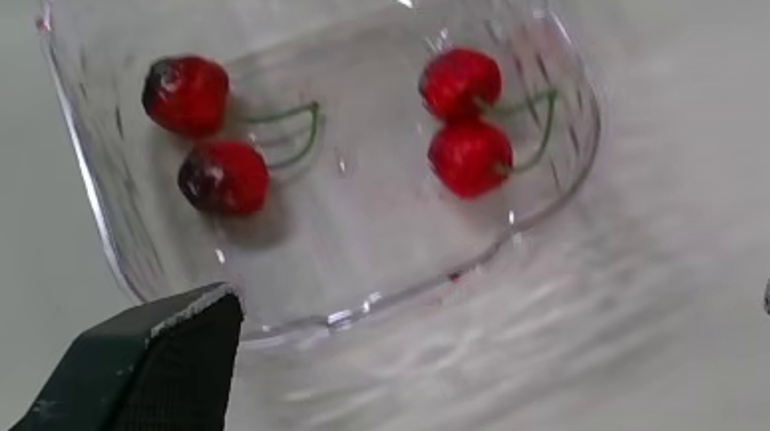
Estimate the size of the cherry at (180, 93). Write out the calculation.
Physical size ≈ 2.9 cm
Edges: (146, 85), (225, 104)
Size in pixels = √((225 − 146)² + (104 − 85)²) = 81 px
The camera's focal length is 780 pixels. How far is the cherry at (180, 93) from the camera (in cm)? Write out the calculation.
Depth = focal length × physical size ÷ size in pixels = 780 × 2.9 ÷ 81 = 27.9 cm
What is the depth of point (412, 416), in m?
0.27
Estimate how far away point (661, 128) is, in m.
0.31
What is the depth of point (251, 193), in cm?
27.9
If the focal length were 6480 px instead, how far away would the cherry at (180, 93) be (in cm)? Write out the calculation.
Depth = focal length × physical size ÷ size in pixels = 6480 × 2.9 ÷ 81 = 232.0 cm
